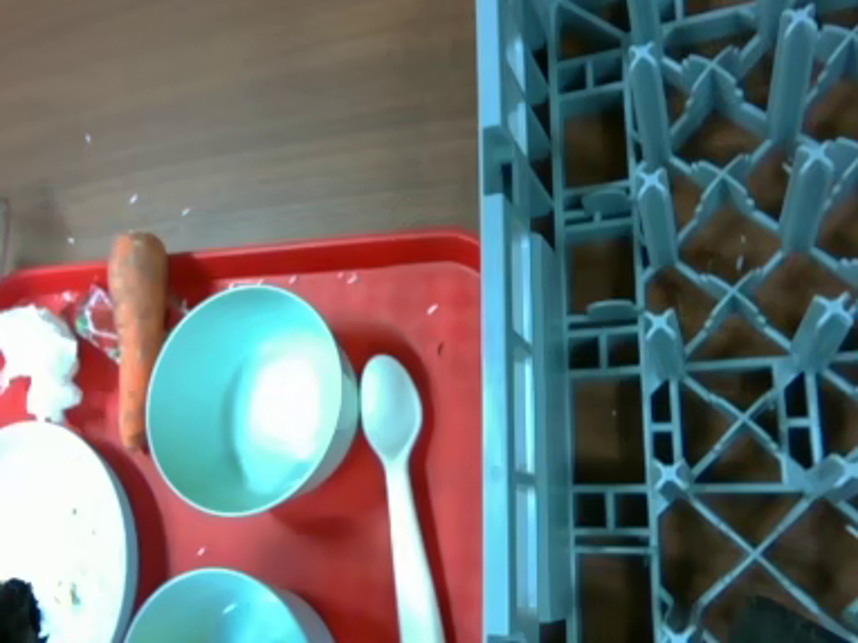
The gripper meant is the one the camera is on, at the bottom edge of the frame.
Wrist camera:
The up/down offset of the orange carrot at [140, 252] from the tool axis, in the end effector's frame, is 0.05 m down.
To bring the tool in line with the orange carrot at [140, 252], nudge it left.
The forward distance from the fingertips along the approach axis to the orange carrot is 0.34 m.
